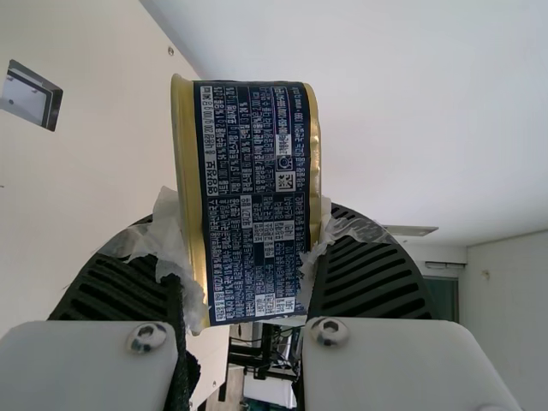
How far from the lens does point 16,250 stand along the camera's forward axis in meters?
0.333

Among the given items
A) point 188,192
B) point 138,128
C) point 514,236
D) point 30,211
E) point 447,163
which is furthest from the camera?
point 514,236

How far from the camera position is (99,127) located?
43.3 centimetres

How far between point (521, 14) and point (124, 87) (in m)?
0.623

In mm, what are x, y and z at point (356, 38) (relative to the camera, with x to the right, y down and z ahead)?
(153, -301, 617)

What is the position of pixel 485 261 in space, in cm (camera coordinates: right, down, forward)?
(216.8, 63.0, 340.2)

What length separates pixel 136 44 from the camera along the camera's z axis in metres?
0.492

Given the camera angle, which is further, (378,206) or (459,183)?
(378,206)

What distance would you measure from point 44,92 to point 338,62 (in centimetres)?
52.8

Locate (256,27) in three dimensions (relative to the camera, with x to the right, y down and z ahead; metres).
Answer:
(-0.032, -0.316, 0.609)

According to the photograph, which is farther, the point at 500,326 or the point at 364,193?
the point at 500,326

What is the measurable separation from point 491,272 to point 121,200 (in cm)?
372.8

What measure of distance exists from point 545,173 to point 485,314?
2739mm

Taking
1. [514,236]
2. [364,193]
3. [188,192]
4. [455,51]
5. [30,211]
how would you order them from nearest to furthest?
[188,192], [30,211], [455,51], [364,193], [514,236]

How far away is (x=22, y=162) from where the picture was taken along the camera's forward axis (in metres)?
0.333

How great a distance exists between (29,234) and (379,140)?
0.938 m

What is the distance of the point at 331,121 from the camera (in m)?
0.939

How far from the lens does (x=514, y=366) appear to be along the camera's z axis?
2874mm

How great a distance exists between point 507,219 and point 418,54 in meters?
1.857

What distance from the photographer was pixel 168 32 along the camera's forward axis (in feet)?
2.041

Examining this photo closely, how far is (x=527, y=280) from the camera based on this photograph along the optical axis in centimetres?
272.0

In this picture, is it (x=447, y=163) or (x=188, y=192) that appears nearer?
(x=188, y=192)

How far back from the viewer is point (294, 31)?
2.014 ft
